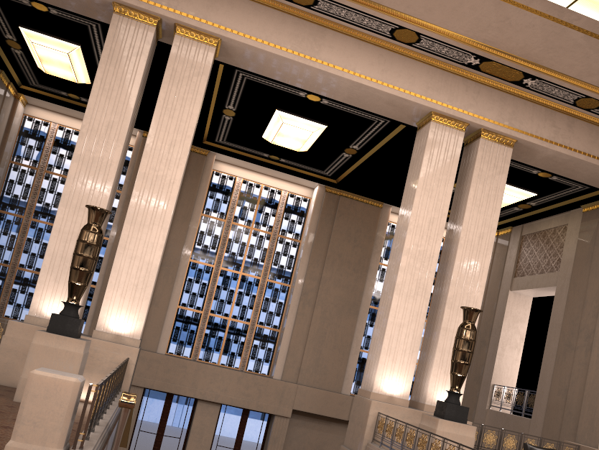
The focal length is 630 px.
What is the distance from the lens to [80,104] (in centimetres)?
1704

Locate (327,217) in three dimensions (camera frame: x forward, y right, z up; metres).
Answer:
(18.26, 0.80, 0.21)

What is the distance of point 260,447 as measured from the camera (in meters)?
17.0

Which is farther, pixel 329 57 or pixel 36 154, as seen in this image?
pixel 36 154

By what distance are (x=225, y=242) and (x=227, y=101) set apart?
4.93 meters

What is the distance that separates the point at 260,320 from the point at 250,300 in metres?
0.64

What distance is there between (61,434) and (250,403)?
12.1 m

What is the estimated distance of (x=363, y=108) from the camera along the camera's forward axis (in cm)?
1257

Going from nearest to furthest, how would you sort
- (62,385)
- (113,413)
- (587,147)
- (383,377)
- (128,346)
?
(62,385) < (113,413) < (128,346) < (383,377) < (587,147)

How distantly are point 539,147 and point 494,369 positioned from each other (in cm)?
686

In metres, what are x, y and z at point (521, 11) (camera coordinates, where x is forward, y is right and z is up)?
(10.04, 3.44, 3.27)

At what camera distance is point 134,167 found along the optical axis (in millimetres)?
17300

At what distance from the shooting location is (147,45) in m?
11.0

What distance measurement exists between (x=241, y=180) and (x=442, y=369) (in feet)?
30.5

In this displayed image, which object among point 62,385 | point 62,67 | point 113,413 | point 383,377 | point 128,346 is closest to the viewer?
point 62,385

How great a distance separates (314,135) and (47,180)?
761 cm

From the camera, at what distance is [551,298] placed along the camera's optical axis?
20120mm

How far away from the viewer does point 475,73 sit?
1200cm

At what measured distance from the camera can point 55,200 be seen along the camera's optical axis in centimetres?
1737

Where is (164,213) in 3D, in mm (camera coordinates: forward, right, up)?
(10614, -2214, 183)

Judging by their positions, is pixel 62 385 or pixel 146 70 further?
pixel 146 70

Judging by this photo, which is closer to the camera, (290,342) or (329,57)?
(329,57)

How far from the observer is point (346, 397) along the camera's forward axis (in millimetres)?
17156
